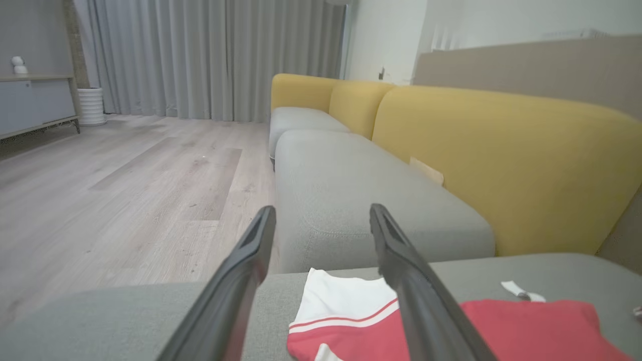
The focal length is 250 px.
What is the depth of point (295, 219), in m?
0.633
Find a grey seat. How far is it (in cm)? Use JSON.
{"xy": [114, 324], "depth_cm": 27.0}
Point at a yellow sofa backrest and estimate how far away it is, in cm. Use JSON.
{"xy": [533, 156], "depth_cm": 61.5}
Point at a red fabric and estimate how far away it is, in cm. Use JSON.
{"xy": [538, 331], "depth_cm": 29.1}
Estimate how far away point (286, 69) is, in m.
3.280
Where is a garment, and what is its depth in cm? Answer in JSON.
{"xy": [346, 327], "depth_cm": 27.7}
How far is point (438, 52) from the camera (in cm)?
144.1
